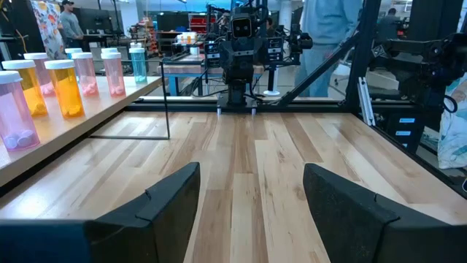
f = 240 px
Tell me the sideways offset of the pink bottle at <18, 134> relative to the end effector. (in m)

left: 0.201 m

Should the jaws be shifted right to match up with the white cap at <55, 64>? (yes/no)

no

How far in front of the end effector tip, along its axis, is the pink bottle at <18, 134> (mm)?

around 96 mm

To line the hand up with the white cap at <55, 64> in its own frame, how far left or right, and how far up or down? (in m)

left: 0.201 m / up: 0.039 m

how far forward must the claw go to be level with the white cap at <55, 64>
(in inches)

around 6.3 in

